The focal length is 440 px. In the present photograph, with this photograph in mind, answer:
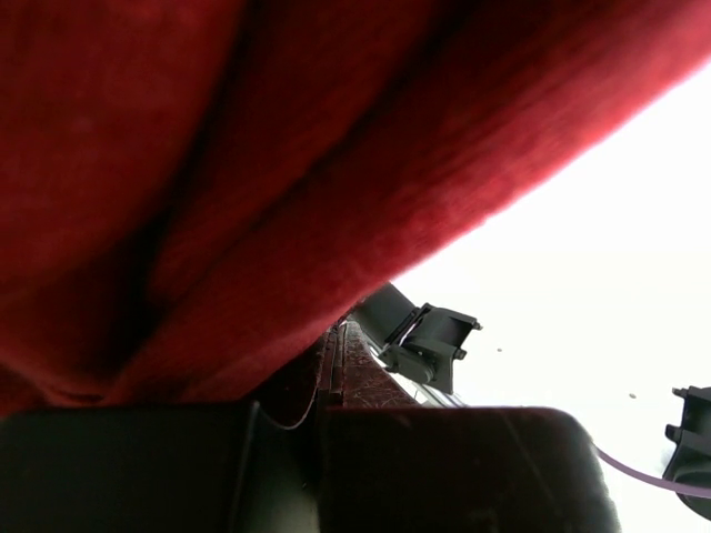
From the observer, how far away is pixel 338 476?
0.03 metres

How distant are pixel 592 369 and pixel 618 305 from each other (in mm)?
114

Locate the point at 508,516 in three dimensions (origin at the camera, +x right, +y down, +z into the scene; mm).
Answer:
(10, 17, 29)

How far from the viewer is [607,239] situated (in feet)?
2.09

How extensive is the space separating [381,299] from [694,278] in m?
0.46

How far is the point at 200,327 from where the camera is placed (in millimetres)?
63

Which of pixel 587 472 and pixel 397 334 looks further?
pixel 397 334

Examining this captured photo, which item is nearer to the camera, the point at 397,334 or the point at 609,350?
the point at 397,334

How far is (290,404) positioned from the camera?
7.4 centimetres

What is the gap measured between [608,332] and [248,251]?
0.73 metres

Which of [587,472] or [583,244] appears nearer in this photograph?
[587,472]

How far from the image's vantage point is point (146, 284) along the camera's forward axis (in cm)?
6.6

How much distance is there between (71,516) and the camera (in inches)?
1.15

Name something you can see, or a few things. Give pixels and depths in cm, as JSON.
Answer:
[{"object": "red cloth", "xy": [256, 167], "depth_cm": 5.5}]

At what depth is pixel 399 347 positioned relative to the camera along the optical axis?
0.46m

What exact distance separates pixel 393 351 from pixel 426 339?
0.04 meters

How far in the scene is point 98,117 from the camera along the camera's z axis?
46 millimetres

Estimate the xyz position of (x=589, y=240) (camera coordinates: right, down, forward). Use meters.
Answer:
(0.348, -0.049, 0.652)
